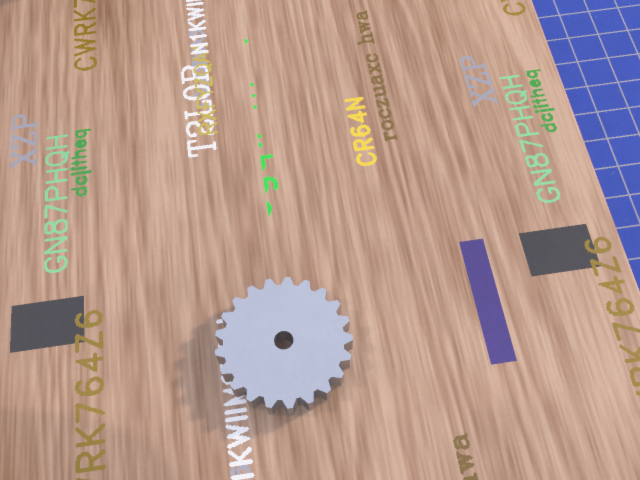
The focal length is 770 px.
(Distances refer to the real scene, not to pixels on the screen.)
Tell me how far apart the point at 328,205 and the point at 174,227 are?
6.7 cm

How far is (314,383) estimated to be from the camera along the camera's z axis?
0.285 m

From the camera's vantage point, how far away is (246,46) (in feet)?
1.222

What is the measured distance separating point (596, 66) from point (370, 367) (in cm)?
131.5

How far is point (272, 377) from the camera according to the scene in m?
0.286

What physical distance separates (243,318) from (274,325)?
0.012 metres

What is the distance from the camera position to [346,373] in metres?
0.297

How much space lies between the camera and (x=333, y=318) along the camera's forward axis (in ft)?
0.972

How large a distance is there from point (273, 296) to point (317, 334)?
0.077ft

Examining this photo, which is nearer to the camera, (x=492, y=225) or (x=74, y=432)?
(x=74, y=432)

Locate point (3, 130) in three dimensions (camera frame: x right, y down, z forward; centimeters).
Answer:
(-14.5, -5.0, 35.2)

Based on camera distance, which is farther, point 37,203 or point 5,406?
point 37,203

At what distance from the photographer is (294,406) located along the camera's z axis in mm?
284

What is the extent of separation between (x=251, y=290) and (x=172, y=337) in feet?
0.121

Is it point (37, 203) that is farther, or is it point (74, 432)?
point (37, 203)

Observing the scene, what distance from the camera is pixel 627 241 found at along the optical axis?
1.283 meters

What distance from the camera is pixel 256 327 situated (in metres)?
0.295

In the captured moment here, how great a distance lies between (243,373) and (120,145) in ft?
0.416

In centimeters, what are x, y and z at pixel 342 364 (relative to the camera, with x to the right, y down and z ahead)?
(0.9, 4.7, 29.2)

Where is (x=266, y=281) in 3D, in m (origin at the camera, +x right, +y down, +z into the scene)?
(-0.021, 0.016, 0.304)

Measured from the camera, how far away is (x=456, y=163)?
340mm
